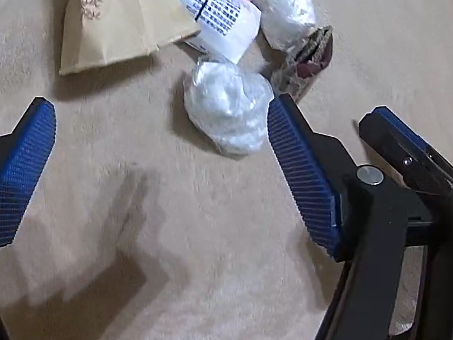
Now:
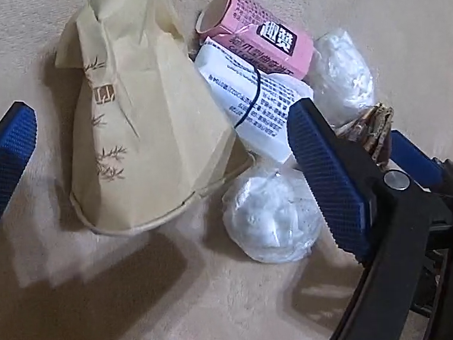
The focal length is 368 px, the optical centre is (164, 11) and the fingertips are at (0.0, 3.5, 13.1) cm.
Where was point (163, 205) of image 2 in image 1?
[129, 47]
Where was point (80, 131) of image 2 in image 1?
[70, 16]
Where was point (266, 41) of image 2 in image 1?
out of view
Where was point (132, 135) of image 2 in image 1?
out of view
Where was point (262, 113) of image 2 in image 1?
[213, 13]
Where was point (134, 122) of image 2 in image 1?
out of view
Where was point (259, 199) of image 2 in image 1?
[211, 77]
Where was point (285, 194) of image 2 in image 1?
[233, 73]
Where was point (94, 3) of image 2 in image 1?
out of view
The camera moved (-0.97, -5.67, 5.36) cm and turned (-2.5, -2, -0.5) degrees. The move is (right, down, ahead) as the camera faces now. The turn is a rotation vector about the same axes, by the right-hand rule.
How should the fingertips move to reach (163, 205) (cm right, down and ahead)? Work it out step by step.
Match in image 1: (129, 47)
Lens distortion: too large to triangulate
Depth by eye ≈ 11.1 cm
Right of the camera ≈ 0.0 cm
Down from the camera ≈ 6.5 cm
Offset = (right, down, depth) - fingertips = (0.0, 6.5, 11.1) - (0.0, 3.5, 13.1) = (0.0, 3.0, -2.0) cm
Would the fingertips close on that exact spot? no
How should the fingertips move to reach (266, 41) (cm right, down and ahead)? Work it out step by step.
Match in image 1: out of view, so can't triangulate
Depth by eye ≈ 18.7 cm
Right of the camera ≈ 5.4 cm
Down from the camera ≈ 1.6 cm
Offset = (right, down, depth) - fingertips = (5.4, 1.6, 18.7) - (0.0, 3.5, 13.1) = (5.4, -1.9, 5.6) cm
Would the fingertips close on that exact spot? no
